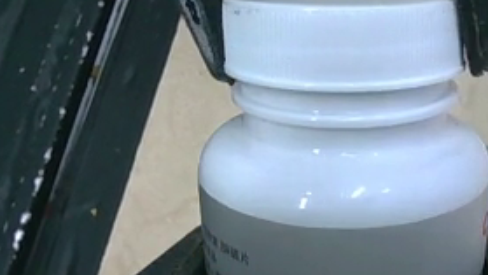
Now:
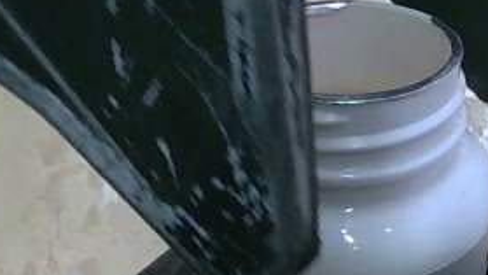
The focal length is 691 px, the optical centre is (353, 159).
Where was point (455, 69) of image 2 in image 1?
moved
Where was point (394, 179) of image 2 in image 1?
moved
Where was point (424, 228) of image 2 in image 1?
moved
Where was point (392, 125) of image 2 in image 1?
moved
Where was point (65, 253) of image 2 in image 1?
hidden
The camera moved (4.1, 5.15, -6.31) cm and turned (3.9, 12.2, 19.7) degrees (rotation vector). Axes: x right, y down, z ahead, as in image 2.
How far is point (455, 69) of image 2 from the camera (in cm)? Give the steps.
Same point in image 1: it moved, so can't triangulate
Depth by eye ≈ 10.1 cm
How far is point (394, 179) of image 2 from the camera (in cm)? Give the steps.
Same point in image 1: it moved, so can't triangulate
Depth by eye ≈ 9.9 cm
